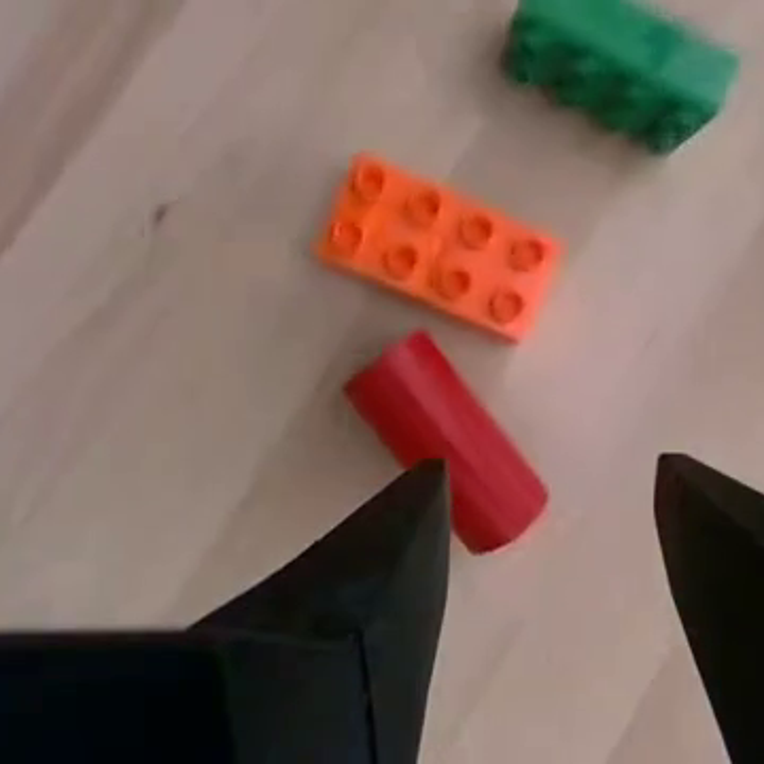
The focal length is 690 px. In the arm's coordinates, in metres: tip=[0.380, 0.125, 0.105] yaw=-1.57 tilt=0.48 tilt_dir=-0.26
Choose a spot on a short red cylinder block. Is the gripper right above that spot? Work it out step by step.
Short red cylinder block: at (440, 442)
Going straight down, the gripper lands at: (483, 480)
Offset right in the image ≈ -0.011 m
Offset up in the image ≈ 0.010 m
Image right, in the arm's axes = (cos(yaw), sin(yaw)) = (cos(-1.57), sin(-1.57)) = (0.001, -1.000)
Image up, in the arm's axes = (-sin(yaw), cos(yaw)) = (1.000, 0.001)
Move = offset right × image right + offset up × image up = -0.011 × (0.001, -1.000) + 0.010 × (1.000, 0.001) = (0.010, 0.011) m
New position = tip + move = (0.380, 0.125) + (0.010, 0.011) = (0.390, 0.136) m
Distance to move = √(0.010² + 0.011²) = 0.015 m
Lined up (within 0.02 m)? 0.015 < 0.02, so yes
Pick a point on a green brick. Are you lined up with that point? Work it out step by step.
Green brick: at (622, 68)
Going straight down, the gripper lands at: (483, 480)
Offset right in the image ≈ 0.038 m
Offset up in the image ≈ 0.114 m
Image right, in the arm's axes = (cos(yaw), sin(yaw)) = (cos(-1.57), sin(-1.57)) = (0.001, -1.000)
Image up, in the arm's axes = (-sin(yaw), cos(yaw)) = (1.000, 0.001)
Move = offset right × image right + offset up × image up = 0.038 × (0.001, -1.000) + 0.114 × (1.000, 0.001) = (0.114, -0.038) m
New position = tip + move = (0.380, 0.125) + (0.114, -0.038) = (0.494, 0.087) m
Distance to move = √(0.114² + (-0.038)²) = 0.120 m
Lined up (within 0.02 m)? 0.120 ≥ 0.02, so no
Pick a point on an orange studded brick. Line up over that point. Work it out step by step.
Orange studded brick: at (440, 242)
Going straight down, the gripper lands at: (483, 480)
Offset right in the image ≈ -0.012 m
Offset up in the image ≈ 0.066 m
Image right, in the arm's axes = (cos(yaw), sin(yaw)) = (cos(-1.57), sin(-1.57)) = (0.001, -1.000)
Image up, in the arm's axes = (-sin(yaw), cos(yaw)) = (1.000, 0.001)
Move = offset right × image right + offset up × image up = -0.012 × (0.001, -1.000) + 0.066 × (1.000, 0.001) = (0.066, 0.012) m
New position = tip + move = (0.380, 0.125) + (0.066, 0.012) = (0.446, 0.137) m
Distance to move = √(0.066² + 0.012²) = 0.067 m
Lined up before the move (within 0.02 m)? 0.067 ≥ 0.02, so no
